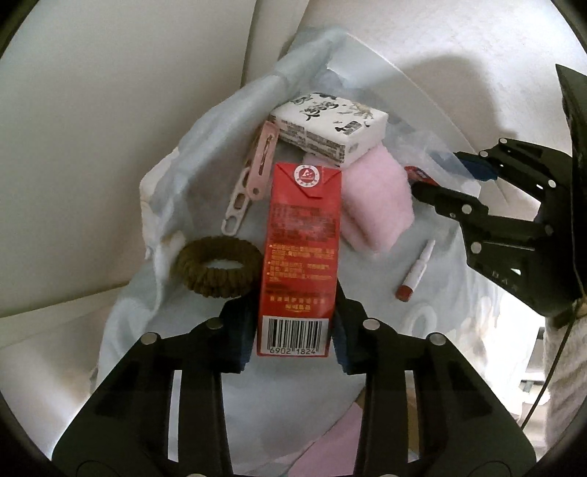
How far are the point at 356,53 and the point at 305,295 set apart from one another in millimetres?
230

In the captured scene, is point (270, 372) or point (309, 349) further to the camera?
point (270, 372)

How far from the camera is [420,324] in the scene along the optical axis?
171mm

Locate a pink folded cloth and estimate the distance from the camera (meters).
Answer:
(374, 198), 0.135 meters

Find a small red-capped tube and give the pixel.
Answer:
(415, 272)

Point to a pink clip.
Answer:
(261, 165)

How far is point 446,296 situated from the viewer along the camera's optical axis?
0.186 metres

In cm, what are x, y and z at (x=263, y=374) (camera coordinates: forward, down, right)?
(13.0, 9.2, -1.9)

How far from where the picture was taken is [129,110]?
0.323ft

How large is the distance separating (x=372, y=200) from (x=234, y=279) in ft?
0.309

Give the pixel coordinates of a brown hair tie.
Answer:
[217,272]

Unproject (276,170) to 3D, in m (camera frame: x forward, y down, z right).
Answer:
(0.096, -0.029, -0.007)

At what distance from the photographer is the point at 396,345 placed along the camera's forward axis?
0.065 m

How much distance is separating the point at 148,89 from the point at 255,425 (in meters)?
0.244

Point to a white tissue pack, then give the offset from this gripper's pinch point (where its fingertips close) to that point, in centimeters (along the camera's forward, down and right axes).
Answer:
[330, 125], offset (-1.5, -9.7, 2.2)

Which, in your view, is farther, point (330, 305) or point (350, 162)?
point (350, 162)

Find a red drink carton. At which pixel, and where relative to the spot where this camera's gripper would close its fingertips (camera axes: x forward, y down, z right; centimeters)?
(301,250), offset (-3.6, -2.9, 0.4)

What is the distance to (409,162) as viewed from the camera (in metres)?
0.187

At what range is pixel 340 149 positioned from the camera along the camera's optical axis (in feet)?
0.371

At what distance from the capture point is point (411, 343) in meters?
0.069

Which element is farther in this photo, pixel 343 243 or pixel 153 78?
pixel 343 243

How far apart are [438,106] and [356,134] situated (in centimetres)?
14.9

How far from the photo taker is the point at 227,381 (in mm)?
123
